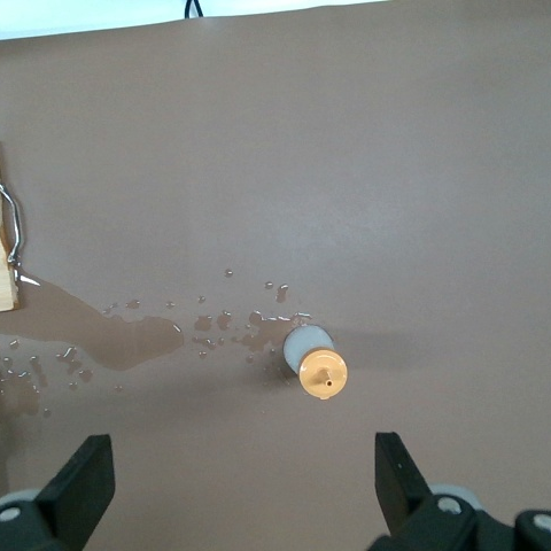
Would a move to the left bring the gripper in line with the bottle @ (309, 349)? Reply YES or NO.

NO.

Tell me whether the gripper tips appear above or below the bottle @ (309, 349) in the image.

Below.

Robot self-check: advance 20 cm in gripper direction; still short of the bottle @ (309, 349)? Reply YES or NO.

YES.

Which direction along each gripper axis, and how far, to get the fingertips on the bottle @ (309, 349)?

Right: 5.6 cm; down: 7.1 cm; forward: 36.9 cm.

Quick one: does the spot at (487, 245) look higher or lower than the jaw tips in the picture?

Higher.

